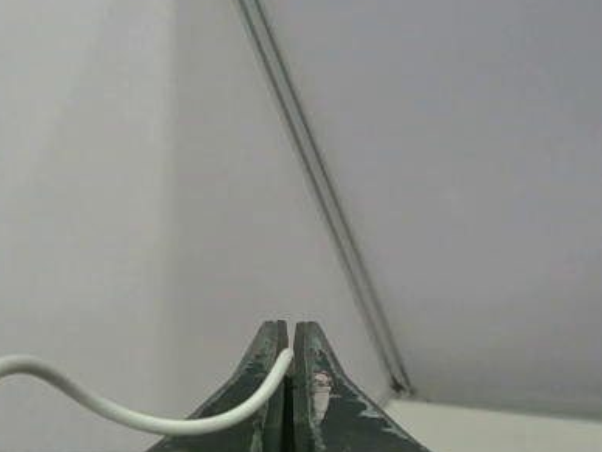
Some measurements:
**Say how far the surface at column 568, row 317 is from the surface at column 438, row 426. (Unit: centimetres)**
26.1

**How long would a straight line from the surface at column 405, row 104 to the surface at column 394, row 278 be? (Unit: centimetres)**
30.1

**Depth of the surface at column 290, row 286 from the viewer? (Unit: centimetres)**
101.7

